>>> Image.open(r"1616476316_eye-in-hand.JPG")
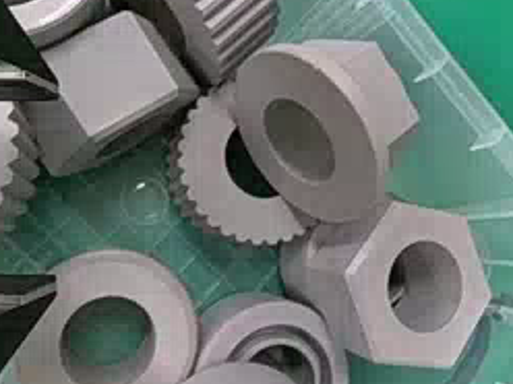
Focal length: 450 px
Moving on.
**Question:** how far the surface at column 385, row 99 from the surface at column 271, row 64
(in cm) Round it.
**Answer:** 6 centimetres.

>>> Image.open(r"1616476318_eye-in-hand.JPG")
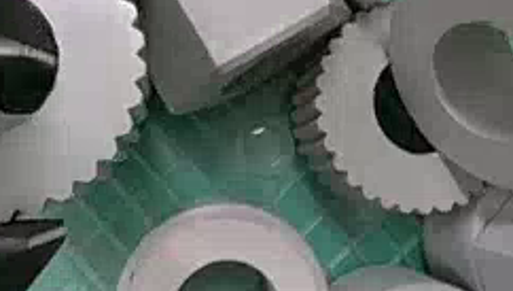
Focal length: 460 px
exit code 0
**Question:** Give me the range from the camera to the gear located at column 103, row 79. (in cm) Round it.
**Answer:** 14 centimetres.

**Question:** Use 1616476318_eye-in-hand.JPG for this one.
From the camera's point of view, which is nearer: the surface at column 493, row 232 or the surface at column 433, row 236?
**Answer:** The surface at column 493, row 232.

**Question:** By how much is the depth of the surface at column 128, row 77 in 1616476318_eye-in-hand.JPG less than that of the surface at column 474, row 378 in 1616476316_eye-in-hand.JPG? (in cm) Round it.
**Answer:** 10 centimetres.

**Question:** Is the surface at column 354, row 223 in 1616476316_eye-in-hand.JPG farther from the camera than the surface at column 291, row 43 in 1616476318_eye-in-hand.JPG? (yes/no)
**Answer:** Yes.

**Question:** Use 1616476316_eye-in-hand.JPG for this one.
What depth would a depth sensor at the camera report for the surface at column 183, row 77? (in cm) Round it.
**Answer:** 24 centimetres.

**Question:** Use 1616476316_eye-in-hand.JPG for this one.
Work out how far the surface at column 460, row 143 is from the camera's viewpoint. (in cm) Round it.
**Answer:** 24 centimetres.

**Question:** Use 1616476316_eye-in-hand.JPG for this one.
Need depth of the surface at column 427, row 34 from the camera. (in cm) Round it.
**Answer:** 22 centimetres.

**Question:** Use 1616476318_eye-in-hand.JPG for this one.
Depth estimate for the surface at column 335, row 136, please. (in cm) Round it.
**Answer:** 22 centimetres.

